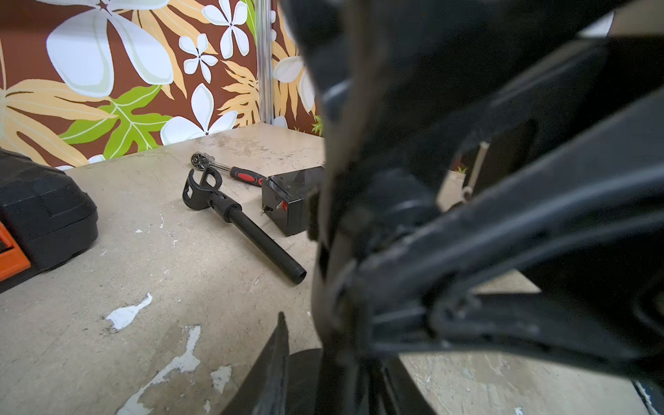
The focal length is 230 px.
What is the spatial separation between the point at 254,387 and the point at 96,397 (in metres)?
0.16

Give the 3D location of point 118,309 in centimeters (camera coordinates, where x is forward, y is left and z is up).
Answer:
(18.9, 17.3, -8.1)

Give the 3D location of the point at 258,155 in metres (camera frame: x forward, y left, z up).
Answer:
(0.494, 0.151, 0.097)

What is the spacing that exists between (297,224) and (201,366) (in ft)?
0.51

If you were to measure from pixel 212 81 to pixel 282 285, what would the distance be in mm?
580

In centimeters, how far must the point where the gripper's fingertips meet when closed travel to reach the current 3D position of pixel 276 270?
15.6

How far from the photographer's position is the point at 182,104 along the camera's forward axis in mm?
542

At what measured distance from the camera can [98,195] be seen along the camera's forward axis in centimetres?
31.9

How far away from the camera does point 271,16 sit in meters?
0.67

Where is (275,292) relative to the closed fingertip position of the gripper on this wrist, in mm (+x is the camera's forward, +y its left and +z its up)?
(124, 51, -28)

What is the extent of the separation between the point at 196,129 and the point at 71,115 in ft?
0.74

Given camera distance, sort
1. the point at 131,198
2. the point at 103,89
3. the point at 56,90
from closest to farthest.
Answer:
1. the point at 131,198
2. the point at 56,90
3. the point at 103,89

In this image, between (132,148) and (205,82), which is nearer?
(132,148)

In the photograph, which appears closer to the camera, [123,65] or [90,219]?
[90,219]

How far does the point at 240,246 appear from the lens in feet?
0.87

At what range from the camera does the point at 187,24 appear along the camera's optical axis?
1.657 feet

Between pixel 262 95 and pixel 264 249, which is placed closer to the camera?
pixel 264 249

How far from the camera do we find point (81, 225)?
216 mm

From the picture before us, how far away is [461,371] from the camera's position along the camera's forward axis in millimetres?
179

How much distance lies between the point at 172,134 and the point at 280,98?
1.139 feet

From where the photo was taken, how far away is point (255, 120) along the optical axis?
767mm

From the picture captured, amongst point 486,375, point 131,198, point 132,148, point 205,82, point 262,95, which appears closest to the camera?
point 486,375

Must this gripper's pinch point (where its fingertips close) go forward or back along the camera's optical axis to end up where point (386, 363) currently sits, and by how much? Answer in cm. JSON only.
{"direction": "back", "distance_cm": 2.5}

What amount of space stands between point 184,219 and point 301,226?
0.487 feet

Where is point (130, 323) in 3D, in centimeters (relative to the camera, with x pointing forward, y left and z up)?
(18.2, 15.6, -8.8)

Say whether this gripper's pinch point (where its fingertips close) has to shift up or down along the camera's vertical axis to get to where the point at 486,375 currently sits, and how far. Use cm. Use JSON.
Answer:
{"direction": "down", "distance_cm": 7.3}

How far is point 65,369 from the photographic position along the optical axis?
153mm
